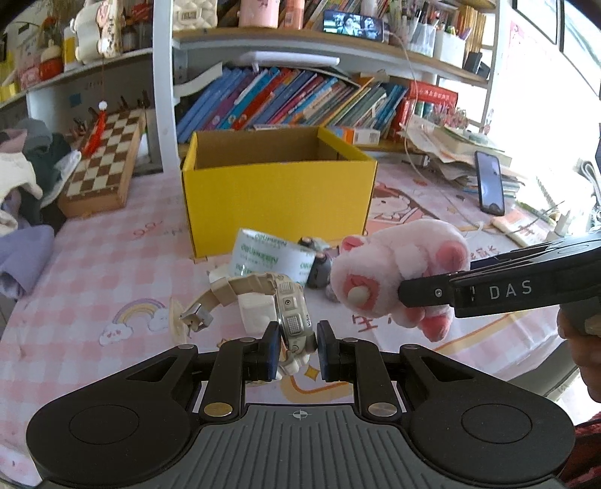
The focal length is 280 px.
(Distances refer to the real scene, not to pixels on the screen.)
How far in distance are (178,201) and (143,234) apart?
0.109 meters

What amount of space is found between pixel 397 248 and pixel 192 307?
0.137 m

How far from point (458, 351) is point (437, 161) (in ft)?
1.766

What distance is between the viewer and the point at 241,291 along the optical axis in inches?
6.60

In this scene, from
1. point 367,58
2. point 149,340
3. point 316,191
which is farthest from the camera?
point 367,58

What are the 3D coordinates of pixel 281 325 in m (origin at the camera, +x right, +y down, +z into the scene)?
(-0.010, 0.033, 0.136)

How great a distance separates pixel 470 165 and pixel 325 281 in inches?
21.33

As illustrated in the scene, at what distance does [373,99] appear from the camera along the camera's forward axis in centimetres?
68.1

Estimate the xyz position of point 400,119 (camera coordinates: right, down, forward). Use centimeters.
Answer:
(29.5, -41.8, 72.7)

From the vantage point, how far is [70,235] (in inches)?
14.49

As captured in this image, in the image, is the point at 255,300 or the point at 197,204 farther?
the point at 197,204

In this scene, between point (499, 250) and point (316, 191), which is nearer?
point (316, 191)

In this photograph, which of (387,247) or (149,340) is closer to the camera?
(387,247)

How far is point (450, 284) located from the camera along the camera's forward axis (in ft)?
0.418

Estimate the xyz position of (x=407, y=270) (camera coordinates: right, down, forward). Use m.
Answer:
(0.069, 0.007, 0.174)

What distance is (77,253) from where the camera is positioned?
13.10 inches

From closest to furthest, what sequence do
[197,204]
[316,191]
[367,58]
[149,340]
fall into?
[149,340]
[197,204]
[316,191]
[367,58]

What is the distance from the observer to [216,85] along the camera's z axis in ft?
1.858

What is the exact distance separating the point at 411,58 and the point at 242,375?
0.805 meters

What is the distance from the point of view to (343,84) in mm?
642

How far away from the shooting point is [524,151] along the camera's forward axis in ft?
2.208

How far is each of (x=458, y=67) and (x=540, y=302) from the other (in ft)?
2.745

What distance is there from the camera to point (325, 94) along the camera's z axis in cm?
64.6
